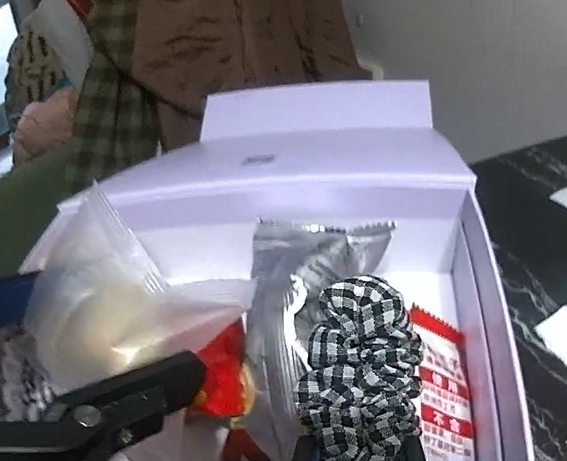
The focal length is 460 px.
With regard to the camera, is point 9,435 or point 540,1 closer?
point 9,435

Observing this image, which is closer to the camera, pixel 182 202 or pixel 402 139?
pixel 182 202

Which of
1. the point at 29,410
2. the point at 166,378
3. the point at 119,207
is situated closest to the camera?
the point at 166,378

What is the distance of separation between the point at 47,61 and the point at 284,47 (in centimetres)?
142.8

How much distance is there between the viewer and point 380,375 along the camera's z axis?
10.8 cm

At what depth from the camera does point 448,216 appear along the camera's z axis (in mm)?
202

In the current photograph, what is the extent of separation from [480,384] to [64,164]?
892 mm

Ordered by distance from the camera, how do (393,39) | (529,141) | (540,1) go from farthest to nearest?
(393,39), (529,141), (540,1)

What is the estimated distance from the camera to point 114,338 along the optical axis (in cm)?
13.0

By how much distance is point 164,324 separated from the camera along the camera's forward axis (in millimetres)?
132

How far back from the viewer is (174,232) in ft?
0.78

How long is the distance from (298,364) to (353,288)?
0.117ft

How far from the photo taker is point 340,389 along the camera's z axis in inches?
4.27

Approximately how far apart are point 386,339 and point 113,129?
0.61 metres

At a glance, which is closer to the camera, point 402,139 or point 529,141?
point 402,139

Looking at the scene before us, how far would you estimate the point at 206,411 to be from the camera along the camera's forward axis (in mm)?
147

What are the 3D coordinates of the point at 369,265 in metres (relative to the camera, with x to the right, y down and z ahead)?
(0.034, 0.014, 0.181)

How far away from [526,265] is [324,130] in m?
0.23

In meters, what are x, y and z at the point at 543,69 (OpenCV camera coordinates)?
(0.272, -0.194, 0.424)

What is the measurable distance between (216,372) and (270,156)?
14.6 cm

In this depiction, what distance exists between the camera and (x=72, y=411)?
0.09 meters

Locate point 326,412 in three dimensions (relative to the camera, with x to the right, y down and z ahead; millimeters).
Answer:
(10, 45, 107)

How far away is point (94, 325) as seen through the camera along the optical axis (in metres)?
0.13
